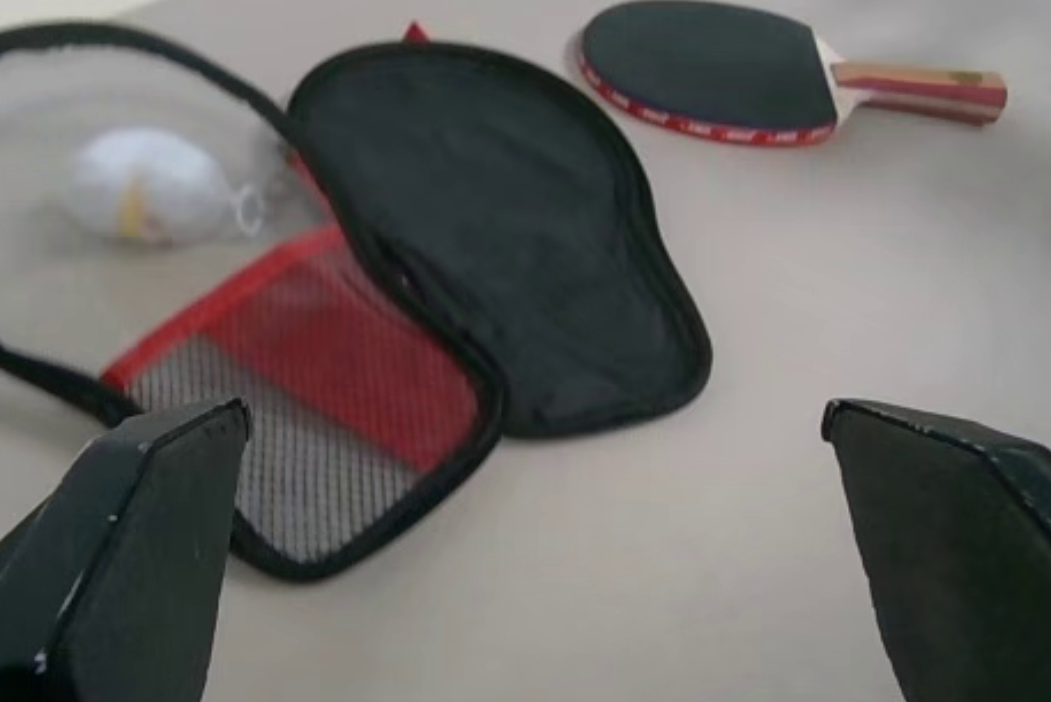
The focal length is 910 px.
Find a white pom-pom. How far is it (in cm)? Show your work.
Location: (141, 185)
Edges: (162, 130), (162, 242)
Size in pixels = 242 - 130 = 112 px
Real size ~ 4.5 cm
Distance from the camera = focal length * real size / size in pixels = 910 * 4.5 / 112 = 36.6 cm
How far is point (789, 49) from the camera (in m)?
0.52
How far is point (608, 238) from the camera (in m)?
0.39
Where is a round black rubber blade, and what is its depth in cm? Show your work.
Location: (704, 60)
Edges: (583, 44), (827, 79)
Size in pixels = sqrt((827 - 583)**2 + (79 - 44)**2) = 246 px
Real size ~ 13.6 cm
Distance from the camera = focal length * real size / size in pixels = 910 * 13.6 / 246 = 50.3 cm
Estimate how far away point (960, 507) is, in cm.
7.7
